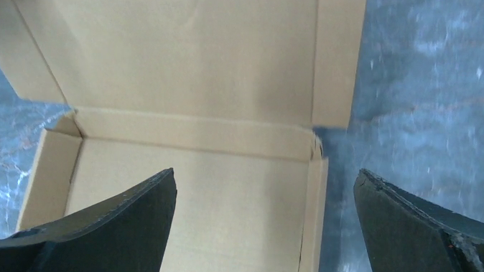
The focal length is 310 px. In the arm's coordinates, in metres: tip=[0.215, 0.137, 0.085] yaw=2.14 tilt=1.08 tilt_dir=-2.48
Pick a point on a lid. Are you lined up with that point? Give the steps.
Lid: at (225, 42)
Going straight down, the gripper lands at: (285, 183)
Offset right in the image ≈ -0.024 m
Offset up in the image ≈ 0.075 m
Image right, in the arm's axes = (cos(yaw), sin(yaw)) = (cos(2.14), sin(2.14)) = (-0.539, 0.842)
Image up, in the arm's axes = (-sin(yaw), cos(yaw)) = (-0.842, -0.539)
Move = offset right · image right + offset up · image up = -0.024 · (-0.539, 0.842) + 0.075 · (-0.842, -0.539) = (-0.050, -0.061) m
New position = tip + move = (0.215, 0.137) + (-0.050, -0.061) = (0.165, 0.076) m
Length of the move = √((-0.050)² + (-0.061)²) = 0.079 m
Lined up (within 0.02 m)? 0.079 ≥ 0.02, so no
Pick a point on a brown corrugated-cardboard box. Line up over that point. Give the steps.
Brown corrugated-cardboard box: at (196, 57)
Going straight down, the gripper lands at: (285, 183)
Offset right in the image ≈ -0.045 m
Offset up in the image ≈ 0.071 m
Image right, in the arm's axes = (cos(yaw), sin(yaw)) = (cos(2.14), sin(2.14)) = (-0.539, 0.842)
Image up, in the arm's axes = (-sin(yaw), cos(yaw)) = (-0.842, -0.539)
Move = offset right · image right + offset up · image up = -0.045 · (-0.539, 0.842) + 0.071 · (-0.842, -0.539) = (-0.036, -0.076) m
New position = tip + move = (0.215, 0.137) + (-0.036, -0.076) = (0.179, 0.061) m
Length of the move = √((-0.036)² + (-0.076)²) = 0.084 m
Lined up before the move (within 0.02 m)? 0.084 ≥ 0.02, so no
